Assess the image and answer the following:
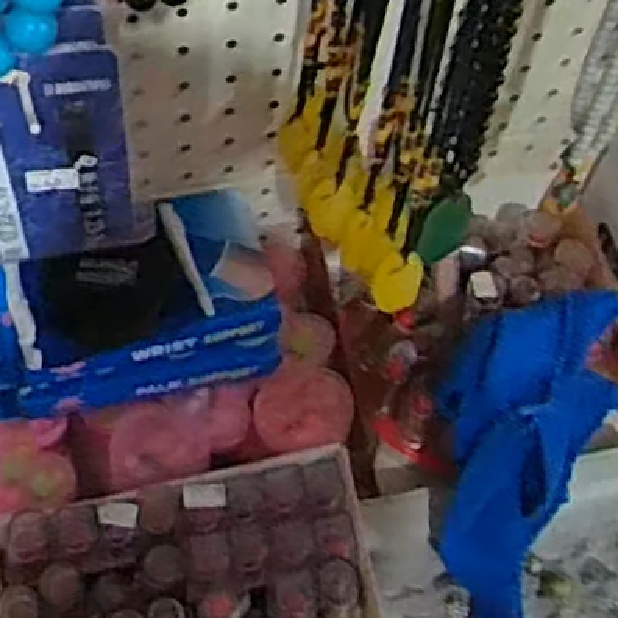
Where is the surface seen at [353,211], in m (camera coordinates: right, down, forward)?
(0.021, -0.047, 0.482)

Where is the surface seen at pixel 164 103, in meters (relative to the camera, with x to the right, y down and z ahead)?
(-0.077, -0.109, 0.523)

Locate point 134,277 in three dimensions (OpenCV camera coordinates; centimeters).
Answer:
(-9.3, -1.7, 53.0)

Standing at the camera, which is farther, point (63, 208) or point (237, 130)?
point (237, 130)

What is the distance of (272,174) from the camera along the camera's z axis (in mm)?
599

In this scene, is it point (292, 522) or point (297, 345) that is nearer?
point (292, 522)

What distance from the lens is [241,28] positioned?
1.608ft

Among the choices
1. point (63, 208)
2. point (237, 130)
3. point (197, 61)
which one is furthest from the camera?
point (237, 130)

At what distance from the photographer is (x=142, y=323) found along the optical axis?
0.538 metres

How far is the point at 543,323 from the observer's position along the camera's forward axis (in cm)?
55.2

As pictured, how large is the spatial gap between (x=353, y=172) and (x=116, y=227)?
0.396ft

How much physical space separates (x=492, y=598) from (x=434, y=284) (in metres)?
0.187

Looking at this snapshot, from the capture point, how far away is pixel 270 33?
49.7 cm

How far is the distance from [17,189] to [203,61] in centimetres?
13.8

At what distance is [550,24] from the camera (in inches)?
21.17

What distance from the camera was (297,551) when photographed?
523 mm

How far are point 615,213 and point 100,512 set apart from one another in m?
0.384

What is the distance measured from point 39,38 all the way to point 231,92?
207mm

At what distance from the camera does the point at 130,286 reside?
531 mm

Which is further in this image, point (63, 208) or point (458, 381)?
point (458, 381)

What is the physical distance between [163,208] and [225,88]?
0.276ft

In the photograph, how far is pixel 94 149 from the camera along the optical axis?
40.0cm

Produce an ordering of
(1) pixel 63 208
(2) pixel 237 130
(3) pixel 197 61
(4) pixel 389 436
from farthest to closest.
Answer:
(4) pixel 389 436 > (2) pixel 237 130 > (3) pixel 197 61 > (1) pixel 63 208
